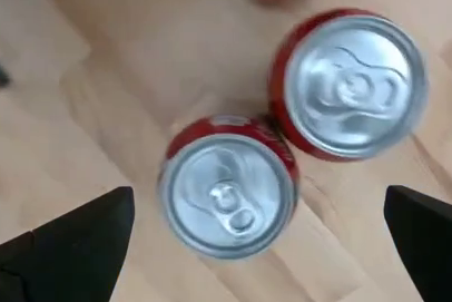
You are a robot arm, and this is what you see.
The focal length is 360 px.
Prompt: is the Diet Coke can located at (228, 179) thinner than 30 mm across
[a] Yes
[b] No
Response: [b] No

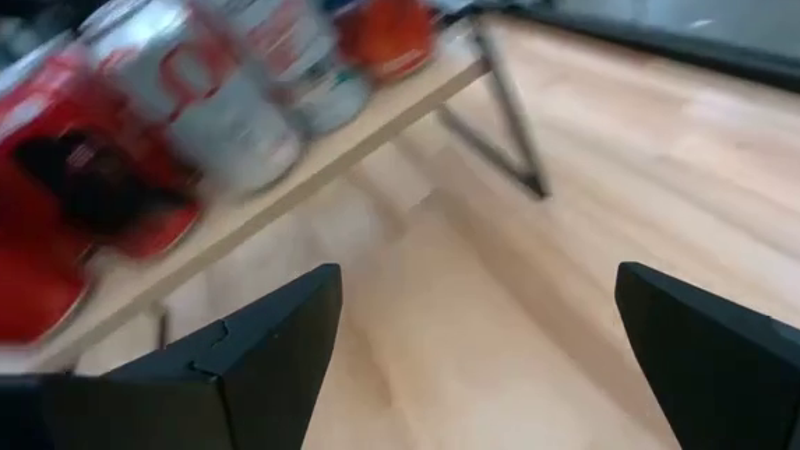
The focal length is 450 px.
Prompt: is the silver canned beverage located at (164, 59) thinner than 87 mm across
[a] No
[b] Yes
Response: [b] Yes

